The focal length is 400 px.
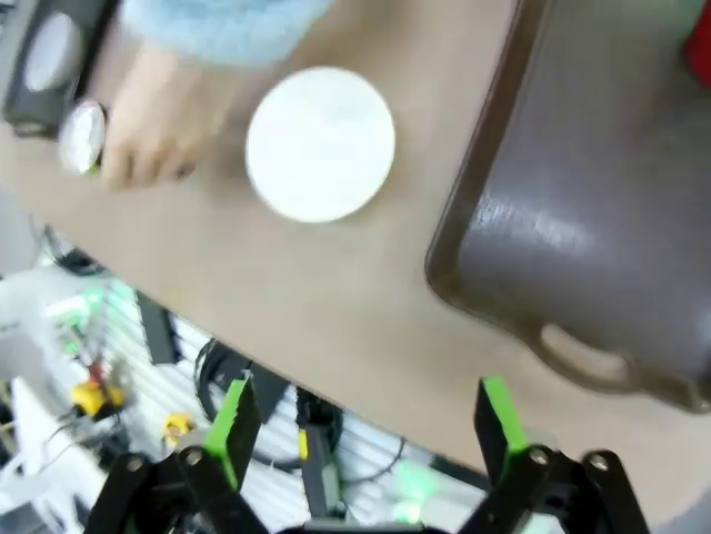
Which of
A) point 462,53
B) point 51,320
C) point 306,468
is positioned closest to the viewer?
point 462,53

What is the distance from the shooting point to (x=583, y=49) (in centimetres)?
24.2

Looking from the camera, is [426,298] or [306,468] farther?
[306,468]

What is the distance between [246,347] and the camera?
0.38 metres

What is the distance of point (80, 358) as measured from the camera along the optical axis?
0.61m

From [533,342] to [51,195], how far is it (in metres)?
0.62

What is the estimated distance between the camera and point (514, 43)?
242mm

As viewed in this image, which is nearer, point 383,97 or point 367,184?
point 367,184

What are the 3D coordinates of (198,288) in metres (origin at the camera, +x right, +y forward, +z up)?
(-0.163, 0.383, -0.013)

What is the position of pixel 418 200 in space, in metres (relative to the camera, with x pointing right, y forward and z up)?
(0.044, 0.305, 0.058)

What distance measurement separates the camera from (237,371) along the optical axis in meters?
0.54

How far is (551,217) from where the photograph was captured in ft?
0.89

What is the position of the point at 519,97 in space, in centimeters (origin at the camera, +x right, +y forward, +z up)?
(11.8, 26.5, 13.3)

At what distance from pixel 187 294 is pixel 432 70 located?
1.028ft

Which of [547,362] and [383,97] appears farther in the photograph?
[383,97]

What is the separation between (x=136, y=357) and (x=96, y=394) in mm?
119

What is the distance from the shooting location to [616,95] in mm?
240

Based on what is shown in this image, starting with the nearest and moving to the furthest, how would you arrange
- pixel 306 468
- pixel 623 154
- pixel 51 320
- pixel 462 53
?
pixel 623 154 < pixel 462 53 < pixel 306 468 < pixel 51 320

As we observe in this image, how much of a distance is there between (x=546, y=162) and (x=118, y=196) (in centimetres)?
44.0

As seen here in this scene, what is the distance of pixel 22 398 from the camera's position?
72.0 cm

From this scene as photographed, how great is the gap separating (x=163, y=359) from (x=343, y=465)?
12.88 inches

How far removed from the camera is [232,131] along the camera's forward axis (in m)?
0.35

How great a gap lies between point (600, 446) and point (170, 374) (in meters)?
0.62
